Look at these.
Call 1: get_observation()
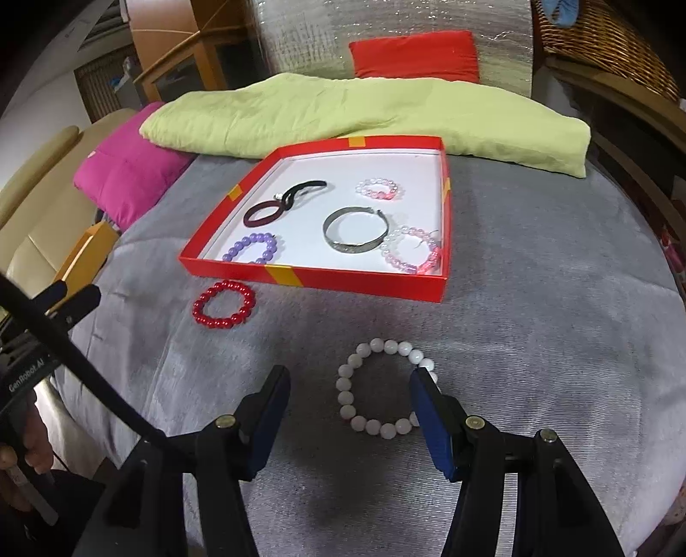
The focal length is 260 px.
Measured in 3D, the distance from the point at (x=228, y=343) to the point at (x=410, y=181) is 0.266 m.
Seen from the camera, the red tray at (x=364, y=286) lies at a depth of 0.198 m.
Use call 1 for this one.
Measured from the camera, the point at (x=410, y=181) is 0.289 m away.
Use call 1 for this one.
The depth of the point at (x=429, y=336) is 0.178 m.
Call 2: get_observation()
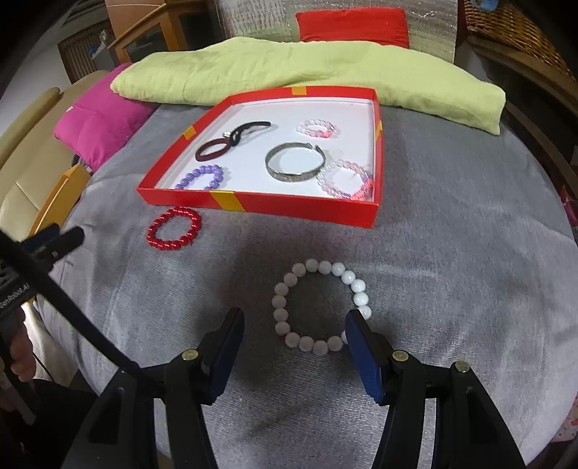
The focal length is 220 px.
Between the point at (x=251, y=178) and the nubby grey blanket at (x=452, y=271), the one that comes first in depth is the nubby grey blanket at (x=452, y=271).
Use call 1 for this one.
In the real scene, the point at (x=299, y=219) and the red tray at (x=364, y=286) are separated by 0.128 m, point to point.
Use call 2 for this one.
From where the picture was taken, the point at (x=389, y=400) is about 0.058 m away.
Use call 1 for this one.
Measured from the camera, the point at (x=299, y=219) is 0.276 m away.
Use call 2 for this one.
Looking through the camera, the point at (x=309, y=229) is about 0.180 m away.
